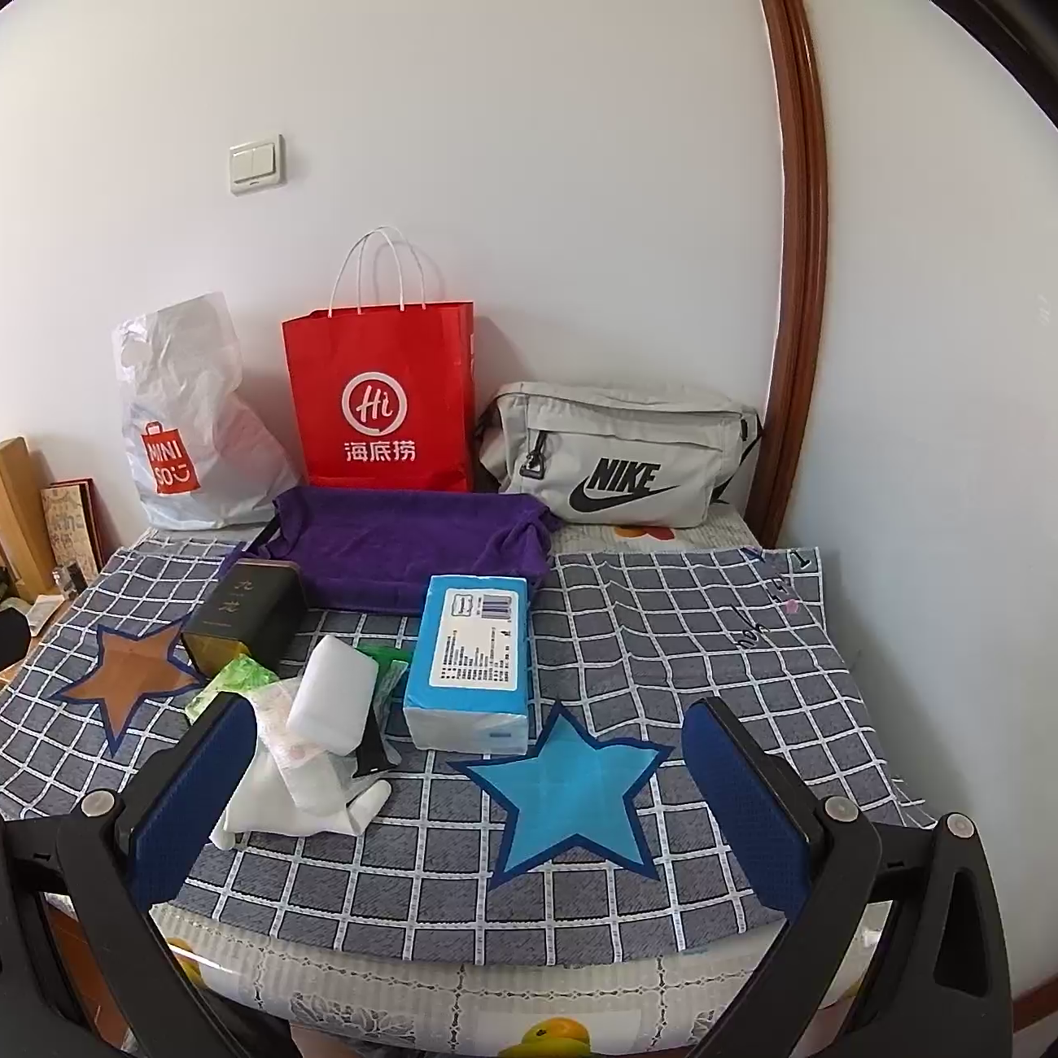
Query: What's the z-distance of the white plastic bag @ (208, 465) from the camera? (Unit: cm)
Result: 57.4 cm
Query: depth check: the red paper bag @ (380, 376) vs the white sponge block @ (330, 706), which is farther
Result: the red paper bag
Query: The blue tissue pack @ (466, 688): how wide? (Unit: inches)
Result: 3.5 in
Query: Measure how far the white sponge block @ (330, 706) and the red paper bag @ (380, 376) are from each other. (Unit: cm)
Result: 41.6 cm
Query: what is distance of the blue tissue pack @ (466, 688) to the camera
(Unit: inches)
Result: 13.9 in
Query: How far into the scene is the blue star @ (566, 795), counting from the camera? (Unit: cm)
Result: 33.0 cm
